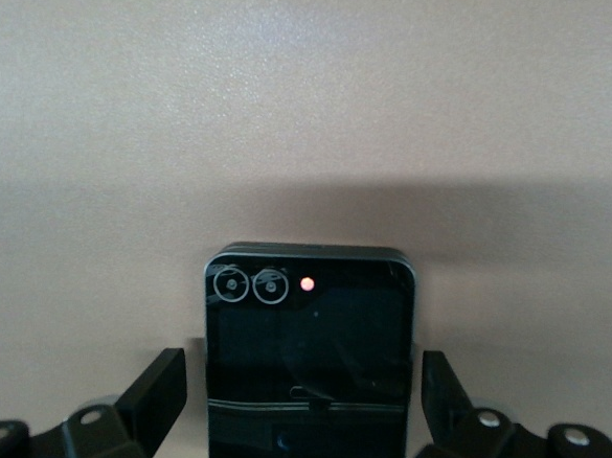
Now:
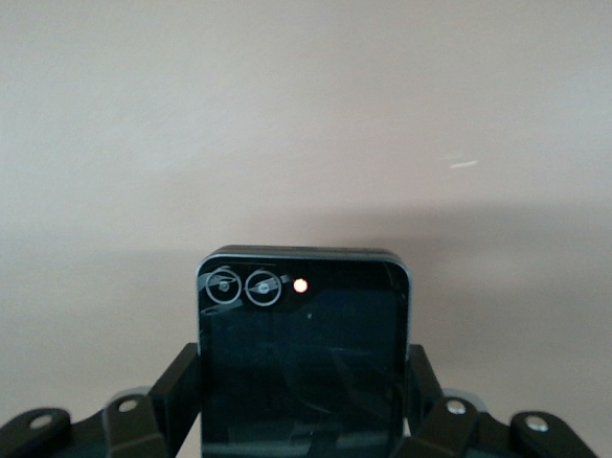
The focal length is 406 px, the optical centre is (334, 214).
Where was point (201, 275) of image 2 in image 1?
moved
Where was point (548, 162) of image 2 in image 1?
out of view
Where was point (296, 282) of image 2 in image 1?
moved
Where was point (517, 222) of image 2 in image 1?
out of view
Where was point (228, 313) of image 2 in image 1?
moved
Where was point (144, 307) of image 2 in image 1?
[204, 234]
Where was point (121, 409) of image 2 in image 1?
on the gripper
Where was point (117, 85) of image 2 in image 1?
out of view
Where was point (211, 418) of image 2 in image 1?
moved
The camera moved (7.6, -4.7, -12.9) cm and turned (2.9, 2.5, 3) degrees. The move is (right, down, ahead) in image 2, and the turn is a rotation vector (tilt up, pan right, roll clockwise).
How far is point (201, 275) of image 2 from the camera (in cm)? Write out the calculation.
Same point in image 1: it moved, so can't triangulate
Depth ≈ 13.8 cm
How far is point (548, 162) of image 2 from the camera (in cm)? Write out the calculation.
Same point in image 1: out of view, so can't triangulate
Depth ≈ 26.6 cm
